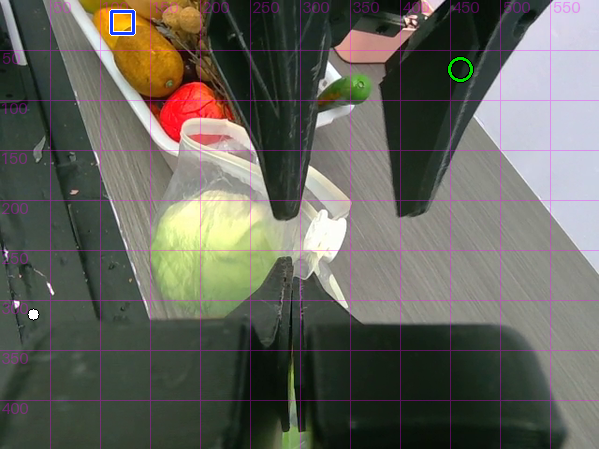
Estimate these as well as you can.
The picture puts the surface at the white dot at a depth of 32.5 centimeters.
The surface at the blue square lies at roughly 42.1 centimeters from the camera.
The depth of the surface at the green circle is 12.9 centimeters.
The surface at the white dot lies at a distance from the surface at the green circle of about 38.0 centimeters.
